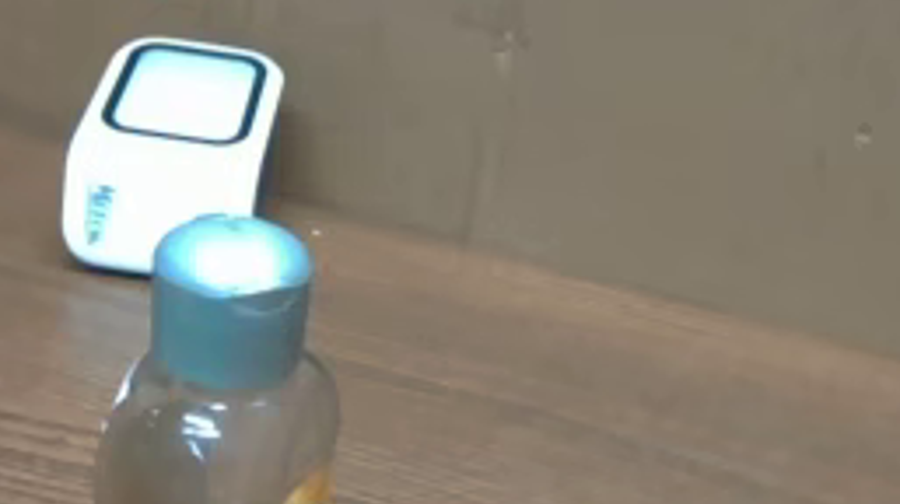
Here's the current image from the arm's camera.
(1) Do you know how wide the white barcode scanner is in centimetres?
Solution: About 9.0 cm
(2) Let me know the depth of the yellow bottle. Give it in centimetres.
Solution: About 22.3 cm
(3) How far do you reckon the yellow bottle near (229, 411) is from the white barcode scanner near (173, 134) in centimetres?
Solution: About 35.9 cm
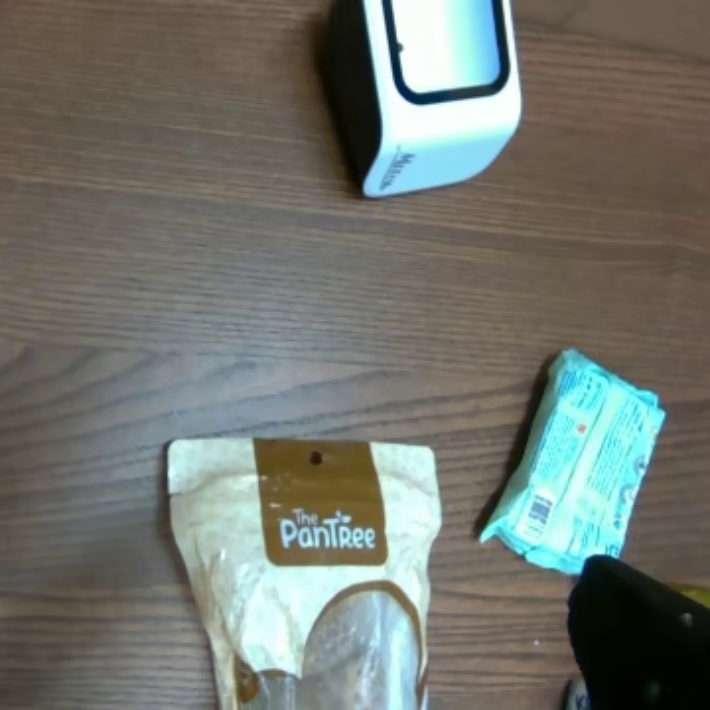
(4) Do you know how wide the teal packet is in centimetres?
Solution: About 7.2 cm
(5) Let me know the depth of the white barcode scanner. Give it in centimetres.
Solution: About 33.2 cm
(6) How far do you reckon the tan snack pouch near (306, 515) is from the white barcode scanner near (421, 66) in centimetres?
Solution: About 23.8 cm
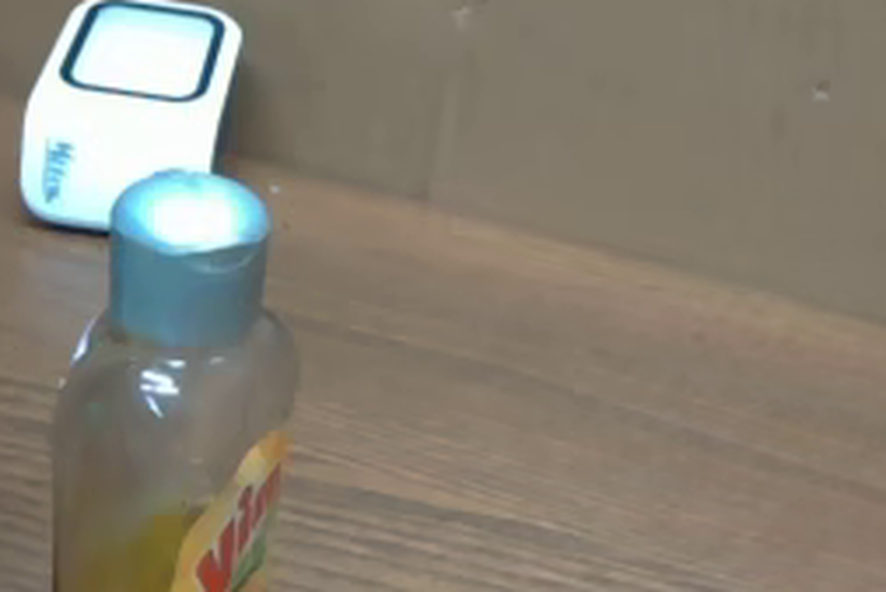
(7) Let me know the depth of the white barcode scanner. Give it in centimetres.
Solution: About 56.3 cm
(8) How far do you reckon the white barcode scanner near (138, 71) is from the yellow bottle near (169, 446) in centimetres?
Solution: About 37.6 cm
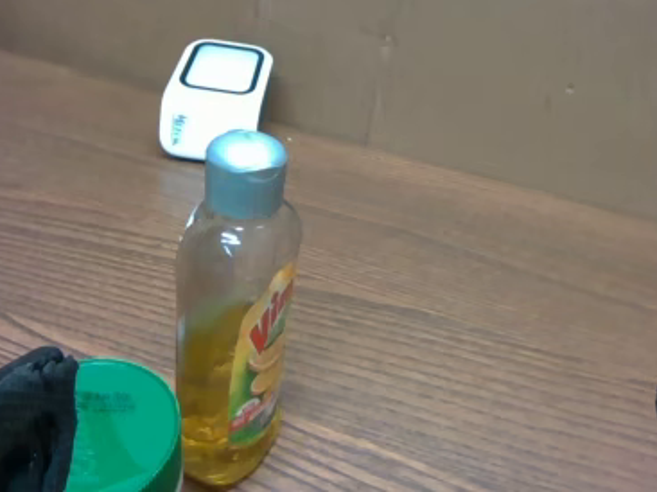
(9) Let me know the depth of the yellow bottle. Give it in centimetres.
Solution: About 22.3 cm
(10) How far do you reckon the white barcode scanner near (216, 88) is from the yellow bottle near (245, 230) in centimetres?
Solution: About 35.9 cm
